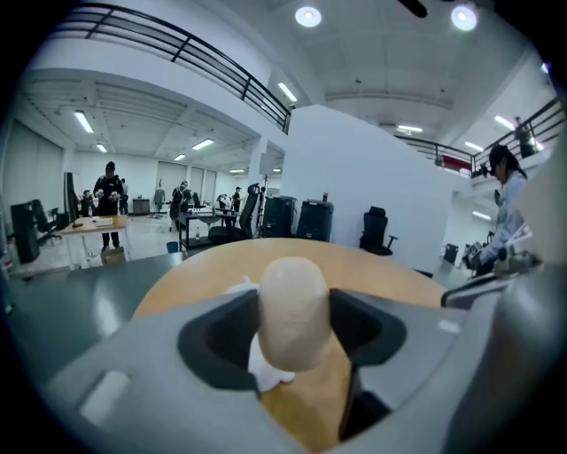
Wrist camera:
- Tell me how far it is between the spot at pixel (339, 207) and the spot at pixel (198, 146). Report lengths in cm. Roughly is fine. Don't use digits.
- three hundred sixty-five centimetres
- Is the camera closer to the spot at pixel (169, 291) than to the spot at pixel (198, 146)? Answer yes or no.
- yes
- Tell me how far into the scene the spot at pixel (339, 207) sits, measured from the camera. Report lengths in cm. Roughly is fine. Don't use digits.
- two hundred forty-eight centimetres
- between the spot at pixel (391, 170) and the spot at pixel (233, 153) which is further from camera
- the spot at pixel (233, 153)
